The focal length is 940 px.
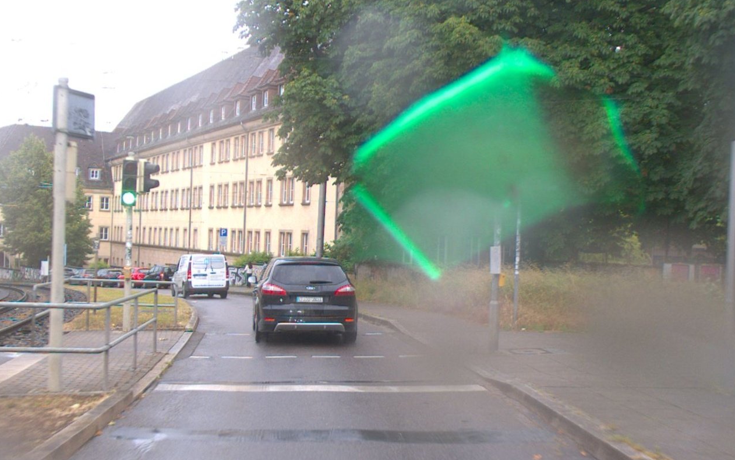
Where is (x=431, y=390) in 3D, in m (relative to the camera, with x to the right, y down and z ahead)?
(0.75, 1.80, 11.03)

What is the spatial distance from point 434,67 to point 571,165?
558cm

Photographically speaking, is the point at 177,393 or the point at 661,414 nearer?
the point at 661,414

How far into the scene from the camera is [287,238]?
69.7 meters

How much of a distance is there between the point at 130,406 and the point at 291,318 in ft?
20.6

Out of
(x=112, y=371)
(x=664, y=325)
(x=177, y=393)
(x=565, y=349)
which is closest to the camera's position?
(x=177, y=393)

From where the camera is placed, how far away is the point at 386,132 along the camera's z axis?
32553mm

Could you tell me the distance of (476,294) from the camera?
2201 centimetres

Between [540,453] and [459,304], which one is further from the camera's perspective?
[459,304]

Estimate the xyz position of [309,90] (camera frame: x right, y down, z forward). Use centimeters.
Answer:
(-204, -469, 3335)

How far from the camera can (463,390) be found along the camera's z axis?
10.9 metres

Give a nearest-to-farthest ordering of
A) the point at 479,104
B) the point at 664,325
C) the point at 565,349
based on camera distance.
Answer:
the point at 565,349 → the point at 664,325 → the point at 479,104

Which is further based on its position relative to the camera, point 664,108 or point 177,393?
point 664,108

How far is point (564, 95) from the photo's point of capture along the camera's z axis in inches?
1241

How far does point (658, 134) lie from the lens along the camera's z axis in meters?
29.1

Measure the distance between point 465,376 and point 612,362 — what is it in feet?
7.55

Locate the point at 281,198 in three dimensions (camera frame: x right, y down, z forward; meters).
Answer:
(-6.47, -2.27, 71.01)

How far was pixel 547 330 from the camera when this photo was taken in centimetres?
1879

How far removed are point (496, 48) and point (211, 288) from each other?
55.8 ft

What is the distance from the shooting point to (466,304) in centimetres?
2245

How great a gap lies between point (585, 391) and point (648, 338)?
25.9ft

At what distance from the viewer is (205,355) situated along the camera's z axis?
14400mm

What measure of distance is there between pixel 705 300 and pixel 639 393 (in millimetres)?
9835
